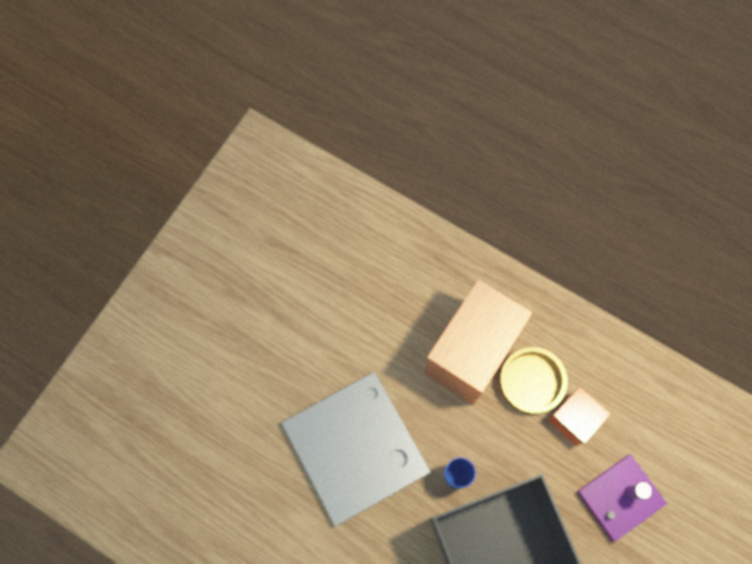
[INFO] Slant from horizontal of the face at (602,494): 0 deg
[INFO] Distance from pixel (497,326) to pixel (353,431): 19.6 cm
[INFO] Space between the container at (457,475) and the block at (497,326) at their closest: 6.3 cm
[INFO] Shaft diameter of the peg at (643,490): 1.4 cm
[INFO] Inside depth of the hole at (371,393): 0.5 cm
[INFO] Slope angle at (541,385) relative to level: 0 deg
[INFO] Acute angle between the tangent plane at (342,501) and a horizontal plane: 0 deg
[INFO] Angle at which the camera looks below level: 74 deg
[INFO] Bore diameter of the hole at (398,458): 2.1 cm
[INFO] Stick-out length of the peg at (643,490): 4.8 cm
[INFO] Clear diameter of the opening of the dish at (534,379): 6.3 cm
